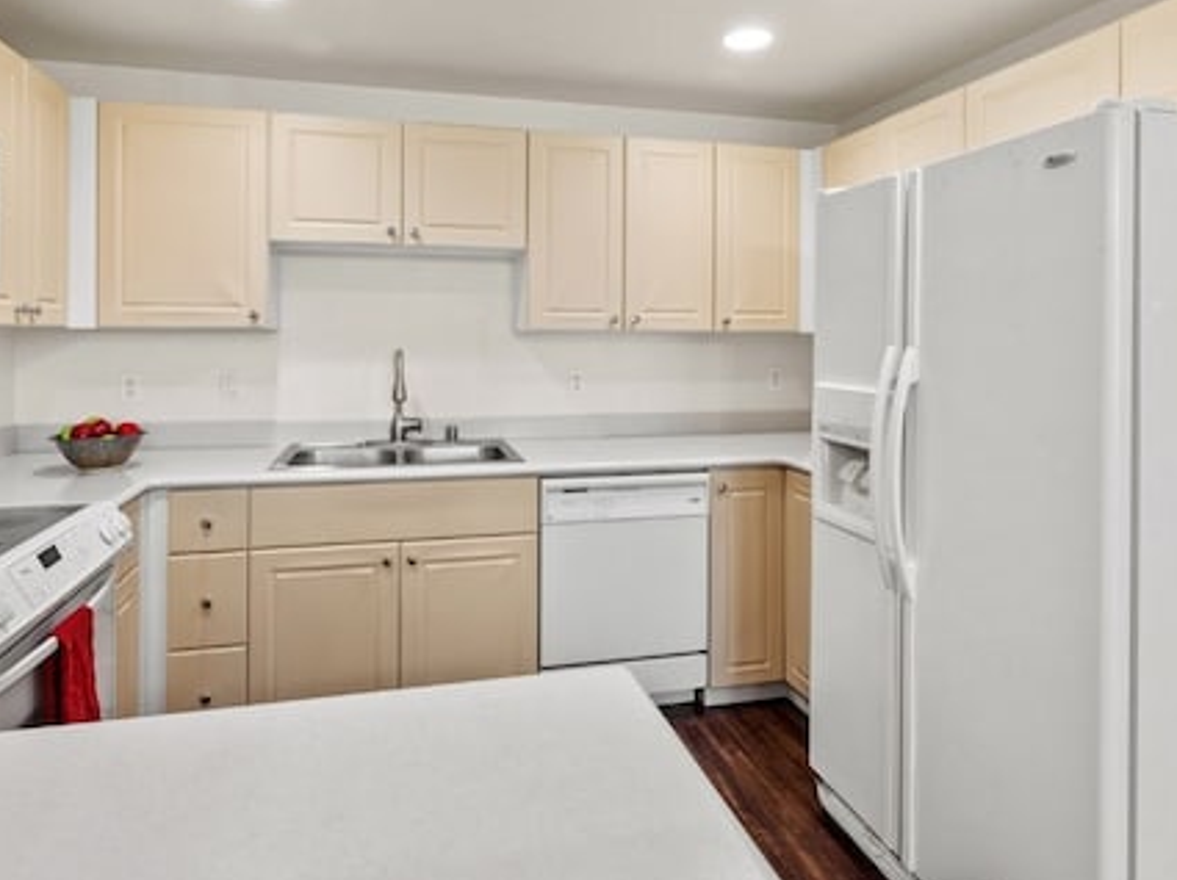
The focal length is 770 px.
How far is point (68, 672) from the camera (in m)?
1.552
